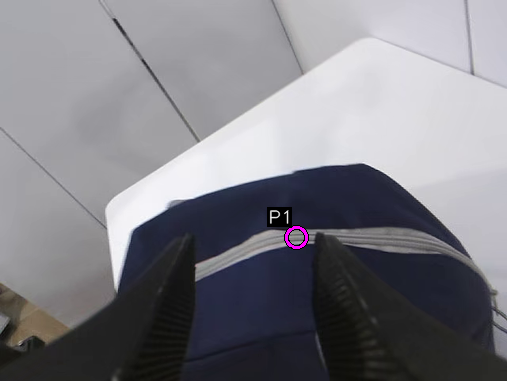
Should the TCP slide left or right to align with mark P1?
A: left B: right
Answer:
B
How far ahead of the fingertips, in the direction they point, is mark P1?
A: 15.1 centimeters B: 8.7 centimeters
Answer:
B
